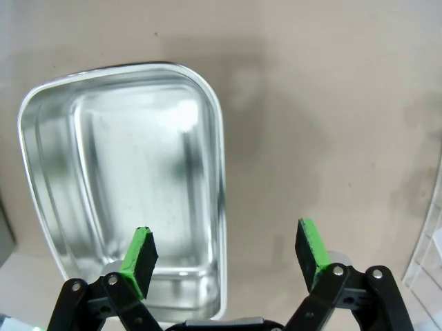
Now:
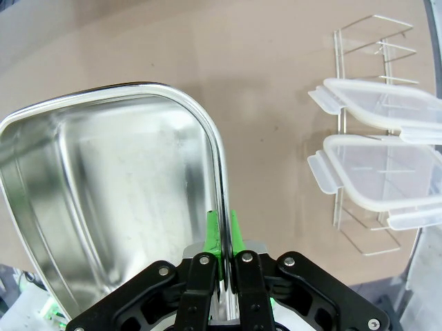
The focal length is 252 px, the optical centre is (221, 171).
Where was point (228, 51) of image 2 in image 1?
[311, 20]
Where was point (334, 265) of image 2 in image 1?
hidden
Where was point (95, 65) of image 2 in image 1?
[50, 39]
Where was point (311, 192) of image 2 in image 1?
[391, 249]
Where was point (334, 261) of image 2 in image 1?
hidden
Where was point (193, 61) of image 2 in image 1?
[242, 30]
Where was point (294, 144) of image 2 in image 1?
[390, 188]
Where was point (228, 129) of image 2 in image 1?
[301, 166]
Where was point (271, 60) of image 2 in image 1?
[378, 49]
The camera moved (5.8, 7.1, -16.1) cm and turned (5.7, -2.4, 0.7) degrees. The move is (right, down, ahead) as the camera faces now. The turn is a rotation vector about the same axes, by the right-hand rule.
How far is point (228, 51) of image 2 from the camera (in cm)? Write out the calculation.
Match in image 1: (311, 20)
Lens distortion: too large to triangulate
Estimated depth ~ 31.6 cm
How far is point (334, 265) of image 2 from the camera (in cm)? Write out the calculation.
Match in image 1: hidden, so can't triangulate
Estimated depth ~ 39.5 cm
